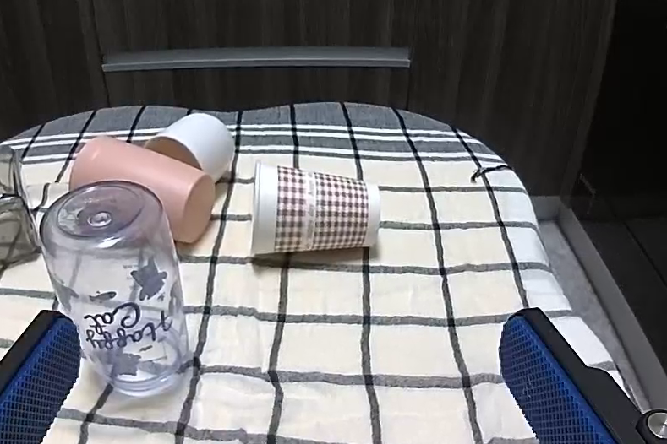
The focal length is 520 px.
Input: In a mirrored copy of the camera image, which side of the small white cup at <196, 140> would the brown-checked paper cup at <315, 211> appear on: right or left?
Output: Left.
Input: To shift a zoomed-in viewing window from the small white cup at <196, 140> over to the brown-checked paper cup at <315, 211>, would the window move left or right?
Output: Right.
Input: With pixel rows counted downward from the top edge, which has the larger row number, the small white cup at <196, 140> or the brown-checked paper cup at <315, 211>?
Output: The brown-checked paper cup.
